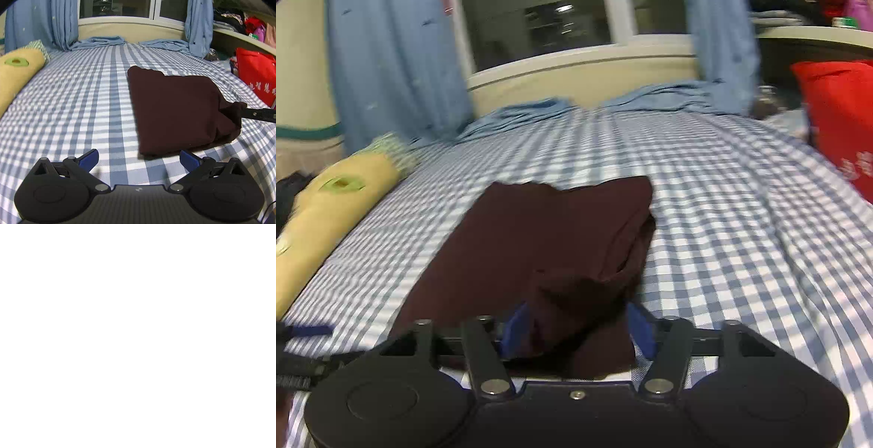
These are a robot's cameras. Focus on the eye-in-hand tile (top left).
the checked bedsheet seen at (77,103) distance to camera: 13 inches
closer: the point at (126,199) or the point at (82,61): The point at (126,199)
the point at (112,78) z-depth: 18 inches
